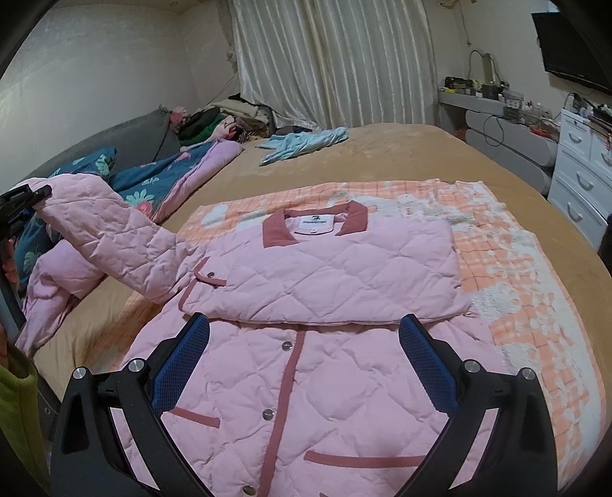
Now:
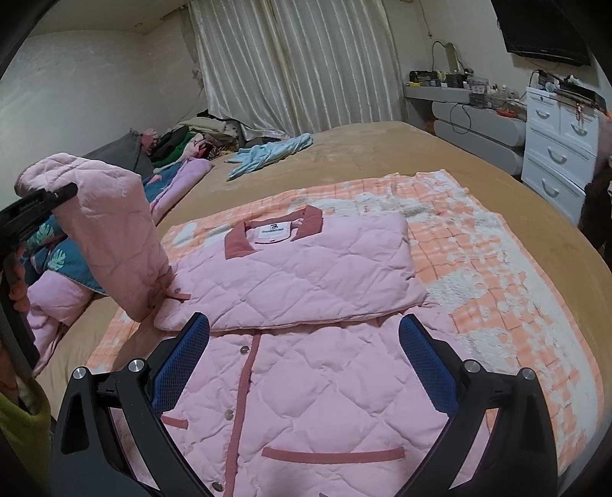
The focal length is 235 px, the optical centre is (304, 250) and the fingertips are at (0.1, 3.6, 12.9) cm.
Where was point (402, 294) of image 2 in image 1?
[450, 302]
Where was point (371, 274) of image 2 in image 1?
[423, 279]
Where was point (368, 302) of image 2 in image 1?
[420, 307]
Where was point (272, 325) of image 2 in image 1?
[321, 322]
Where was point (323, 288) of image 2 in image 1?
[374, 288]
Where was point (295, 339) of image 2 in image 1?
[344, 338]
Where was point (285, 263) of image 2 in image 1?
[334, 258]
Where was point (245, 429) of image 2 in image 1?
[287, 431]
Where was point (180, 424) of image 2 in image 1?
[211, 422]
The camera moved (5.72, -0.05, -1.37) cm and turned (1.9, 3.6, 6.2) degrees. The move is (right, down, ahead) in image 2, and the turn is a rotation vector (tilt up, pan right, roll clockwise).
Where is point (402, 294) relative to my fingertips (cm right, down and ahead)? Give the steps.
Match in image 1: (450, 302)
Lens distortion: too large to triangulate
Depth by eye ≈ 29.2 cm
Right of the camera ≈ 13.2 cm
Down from the camera ≈ 5.9 cm
Offset = (right, down, depth) - fingertips = (13.2, 5.9, 29.2) - (0.1, 3.6, 12.9) = (13.1, 2.3, 16.3) cm
Would the fingertips close on that exact spot? no
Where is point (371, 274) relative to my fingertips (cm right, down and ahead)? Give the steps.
Match in image 1: (423, 279)
Lens distortion: too large to triangulate
Depth by eye ≈ 32.3 cm
Right of the camera ≈ 9.5 cm
Down from the camera ≈ 3.4 cm
Offset = (right, down, depth) - fingertips = (9.5, 3.4, 32.3) - (0.1, 3.6, 12.9) = (9.4, -0.2, 19.4) cm
Would the fingertips close on that exact spot? no
